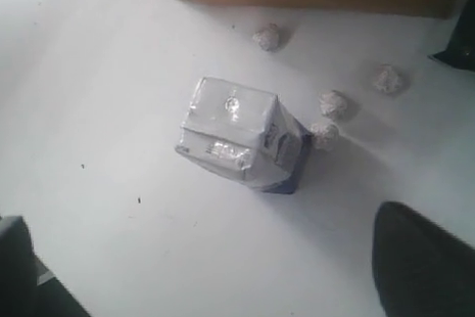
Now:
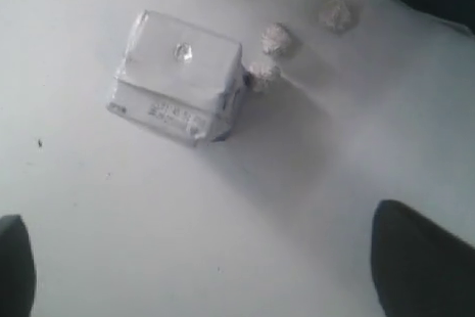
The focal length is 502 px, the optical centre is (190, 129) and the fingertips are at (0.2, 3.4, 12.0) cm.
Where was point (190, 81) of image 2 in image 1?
[237, 125]
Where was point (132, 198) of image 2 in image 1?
[213, 248]
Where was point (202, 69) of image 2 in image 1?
[247, 116]
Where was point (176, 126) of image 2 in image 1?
[226, 160]
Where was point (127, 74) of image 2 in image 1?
[190, 123]
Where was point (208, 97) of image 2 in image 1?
[252, 137]
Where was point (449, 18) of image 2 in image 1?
out of view
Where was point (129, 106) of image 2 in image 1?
[191, 147]
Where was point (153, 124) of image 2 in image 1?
[209, 159]
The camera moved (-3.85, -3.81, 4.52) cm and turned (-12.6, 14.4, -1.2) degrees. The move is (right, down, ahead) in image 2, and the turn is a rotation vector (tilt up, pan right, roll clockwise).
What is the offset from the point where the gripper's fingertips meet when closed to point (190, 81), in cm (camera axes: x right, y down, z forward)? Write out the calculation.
Match in image 1: (237, 125)
Lens distortion: small
Without the rotation = (237, 125) rotated by (12.6, -14.4, 1.2) degrees = (110, 11)
Parallax in x = 110 - 190 = -80 px
Pixels from centre = 110 - 190 = -80 px
Depth = (focal length · move right - pixels from centre · move ahead) / parallax = (502 · (-3.85) - (-80) · 4.52) / (-80) = (-1932.7 - (-361.6)) / (-80) = -1571.1 / (-80) = 19.6 cm
Right of the camera = (x - centre x) · depth / focal length = (190 - 190) · 19.6 / 502 = 0.0 cm
Down from the camera = (y - centre y) · depth / focal length = (81 - 129) · 19.6 / 502 = -1.9 cm
Offset = (right, down, depth) - fingertips = (0.0, -1.9, 19.6) - (0.2, 3.4, 12.0) = (-0.2, -5.3, 7.6) cm
Between the fingers? no
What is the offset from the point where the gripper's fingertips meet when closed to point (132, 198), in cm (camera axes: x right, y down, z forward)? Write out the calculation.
Match in image 1: (213, 248)
Lens distortion: small
Without the rotation = (213, 248) rotated by (12.6, -14.4, 1.2) degrees = (85, 135)
Parallax in y = 135 - 198 = -63 px
Pixels from centre = 135 - 129 = 6 px
Depth = (focal length · move down - pixels from centre · move ahead) / parallax = (502 · (-3.81) - 6 · 4.52) / (-63) = (-1912.62 - 27.12) / (-63) = -1939.74 / (-63) = 30.8 cm
Right of the camera = (x - centre x) · depth / focal length = (132 - 190) · 30.8 / 502 = -3.6 cm
Down from the camera = (y - centre y) · depth / focal length = (198 - 129) · 30.8 / 502 = 4.2 cm
Offset = (right, down, depth) - fingertips = (-3.6, 4.2, 30.8) - (0.2, 3.4, 12.0) = (-3.8, 0.8, 18.8) cm
Between the fingers? no
